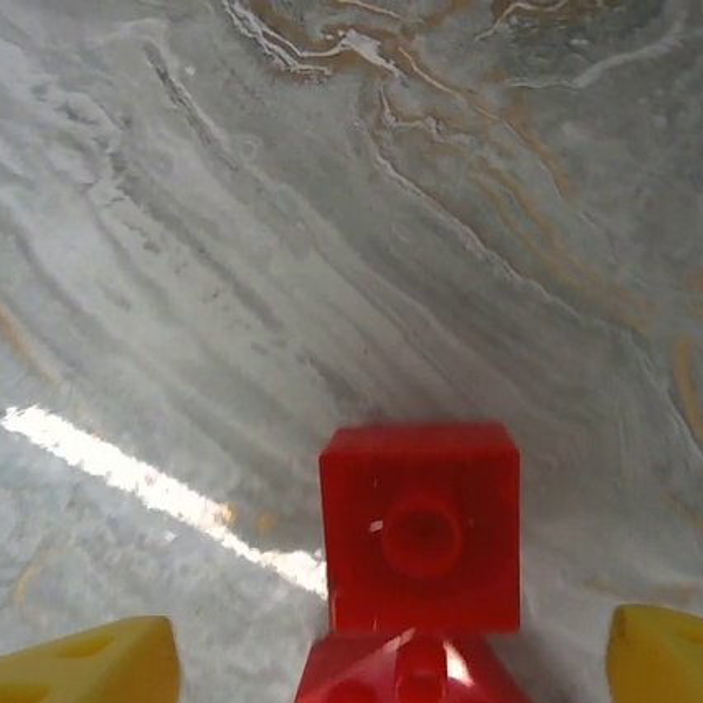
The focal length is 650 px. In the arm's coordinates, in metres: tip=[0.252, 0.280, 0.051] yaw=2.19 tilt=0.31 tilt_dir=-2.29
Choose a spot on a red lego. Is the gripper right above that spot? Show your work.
Red lego: pixel (421, 499)
Spot straight below the gripper: (398, 597)
Offset right in the picture: about 0.004 m
Offset up in the picture: about 0.017 m
Picture right, in the arm's axes = (cos(yaw), sin(yaw)) = (cos(2.19), sin(2.19)) = (-0.580, 0.814)
Picture up, in the arm's axes = (-sin(yaw), cos(yaw)) = (-0.814, -0.580)
Move = offset right * picture right + offset up * picture up = 0.004 * (-0.580, 0.814) + 0.017 * (-0.814, -0.580) = (-0.016, -0.007) m
New position = tip + move = (0.252, 0.280) + (-0.016, -0.007) = (0.236, 0.273) m
Length of the move = sqrt((-0.016)^2 + (-0.007)^2) = 0.017 m
Lined up (within 0.02 m)? 0.017 < 0.02, so yes
